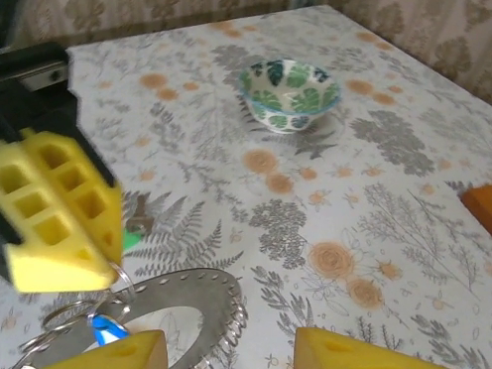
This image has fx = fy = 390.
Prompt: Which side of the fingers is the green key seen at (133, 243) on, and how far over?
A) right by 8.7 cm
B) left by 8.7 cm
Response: B)

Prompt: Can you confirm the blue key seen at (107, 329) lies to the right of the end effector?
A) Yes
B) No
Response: B)

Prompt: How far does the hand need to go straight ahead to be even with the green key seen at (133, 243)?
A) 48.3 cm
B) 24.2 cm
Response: B)

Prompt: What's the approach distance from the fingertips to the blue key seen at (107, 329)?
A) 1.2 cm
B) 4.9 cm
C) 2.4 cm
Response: B)

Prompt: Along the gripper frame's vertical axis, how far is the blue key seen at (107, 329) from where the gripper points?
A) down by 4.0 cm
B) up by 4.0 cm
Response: A)

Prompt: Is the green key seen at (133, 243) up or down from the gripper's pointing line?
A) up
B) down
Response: B)

